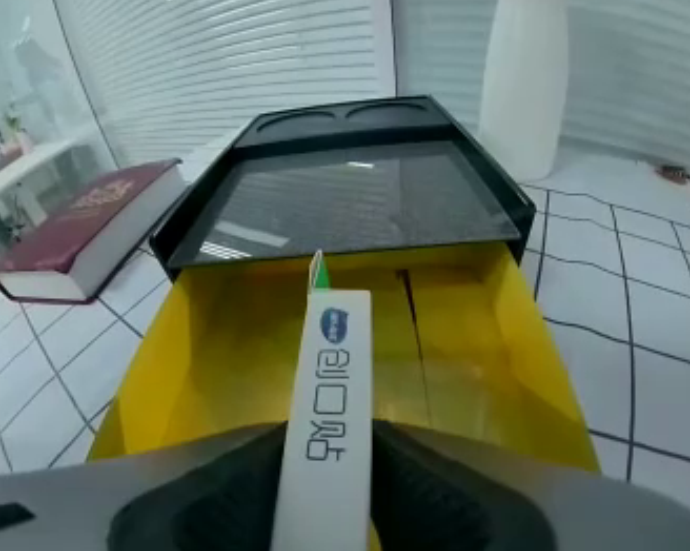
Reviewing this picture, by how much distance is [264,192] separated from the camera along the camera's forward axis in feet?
0.739

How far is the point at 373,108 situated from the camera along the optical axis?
1.032 ft

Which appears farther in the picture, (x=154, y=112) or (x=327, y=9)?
(x=154, y=112)

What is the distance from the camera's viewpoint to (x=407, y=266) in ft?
0.731

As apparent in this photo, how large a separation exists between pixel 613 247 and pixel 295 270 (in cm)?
26.7

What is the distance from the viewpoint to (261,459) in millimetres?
78

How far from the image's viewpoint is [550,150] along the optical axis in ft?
0.976

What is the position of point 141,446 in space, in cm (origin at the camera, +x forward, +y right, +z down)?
(13.0, -9.9, 8.6)

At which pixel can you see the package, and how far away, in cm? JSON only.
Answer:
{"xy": [335, 360], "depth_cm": 10.3}

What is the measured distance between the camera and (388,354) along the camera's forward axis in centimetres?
17.6

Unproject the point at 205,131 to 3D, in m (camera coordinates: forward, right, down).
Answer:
(0.717, -0.353, -0.365)

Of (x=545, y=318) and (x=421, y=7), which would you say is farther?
(x=421, y=7)

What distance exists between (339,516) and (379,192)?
7.12 inches

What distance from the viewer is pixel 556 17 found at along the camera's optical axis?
213mm

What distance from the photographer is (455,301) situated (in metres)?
0.197

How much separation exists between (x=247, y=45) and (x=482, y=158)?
0.566 metres

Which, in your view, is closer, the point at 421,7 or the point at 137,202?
the point at 137,202

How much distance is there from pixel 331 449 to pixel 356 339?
0.036m
